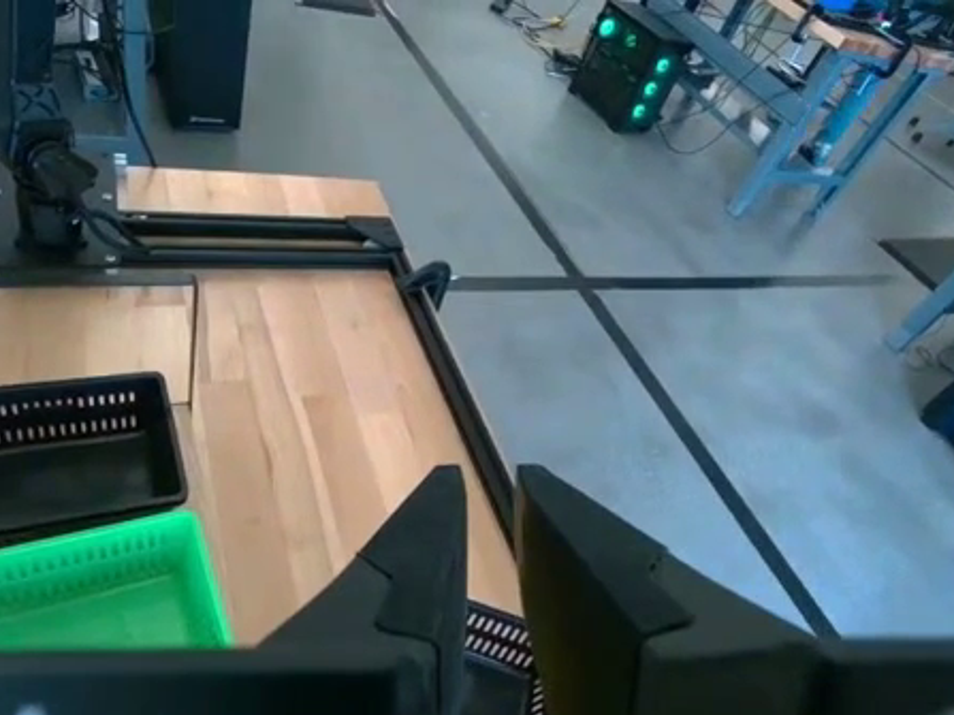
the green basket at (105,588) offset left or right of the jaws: 222mm to the left
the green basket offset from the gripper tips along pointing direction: 272mm
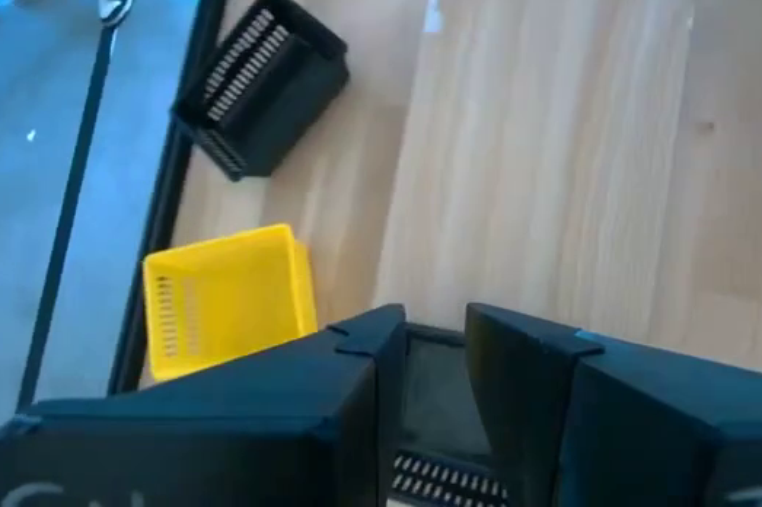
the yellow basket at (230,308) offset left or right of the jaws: 170mm to the left
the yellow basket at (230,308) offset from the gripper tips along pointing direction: 320mm
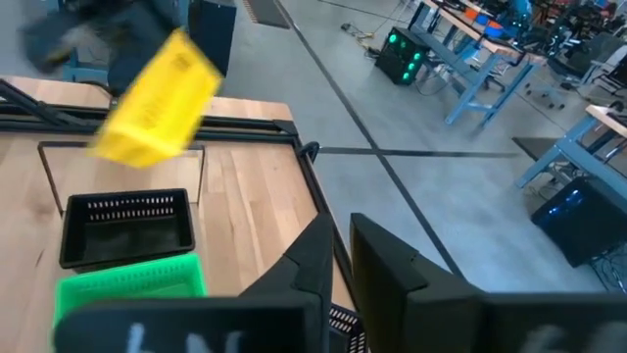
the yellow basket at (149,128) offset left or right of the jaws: 143mm to the left
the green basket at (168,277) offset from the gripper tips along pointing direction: 261mm
